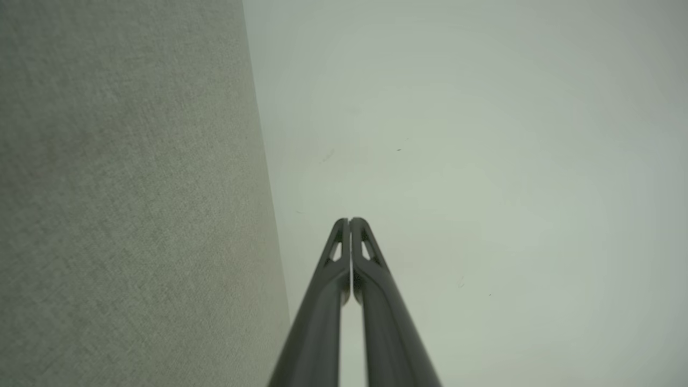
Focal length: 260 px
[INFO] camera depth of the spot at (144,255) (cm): 15.4
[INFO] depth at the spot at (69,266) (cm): 11.2
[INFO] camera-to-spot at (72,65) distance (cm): 11.0
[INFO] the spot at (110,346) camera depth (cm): 13.1
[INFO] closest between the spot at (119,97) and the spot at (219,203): spot at (119,97)
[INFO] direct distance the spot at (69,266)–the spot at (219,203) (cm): 13.0
